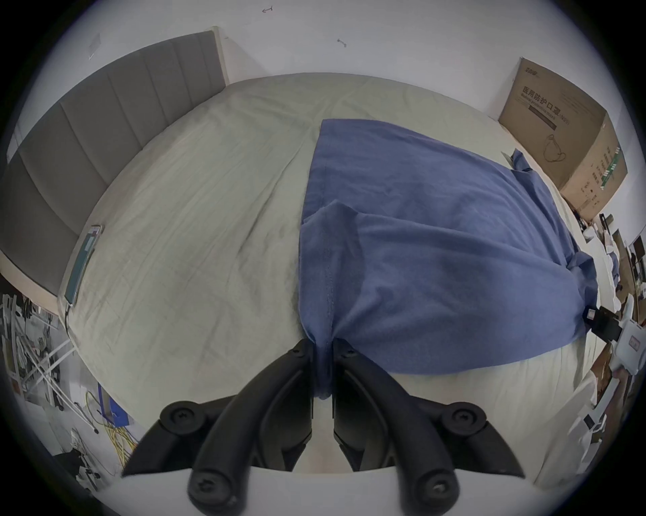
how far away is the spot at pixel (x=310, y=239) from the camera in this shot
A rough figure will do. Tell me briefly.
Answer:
Somewhere near 15 centimetres.
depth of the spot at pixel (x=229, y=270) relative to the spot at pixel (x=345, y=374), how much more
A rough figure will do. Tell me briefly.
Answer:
Around 9 centimetres, I think.
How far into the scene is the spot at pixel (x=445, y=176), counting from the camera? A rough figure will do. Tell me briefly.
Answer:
About 22 centimetres.
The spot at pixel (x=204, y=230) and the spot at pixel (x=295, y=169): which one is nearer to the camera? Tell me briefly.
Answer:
The nearer one is the spot at pixel (x=204, y=230).
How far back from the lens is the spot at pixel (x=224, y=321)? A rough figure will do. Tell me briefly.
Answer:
Somewhere near 14 centimetres.
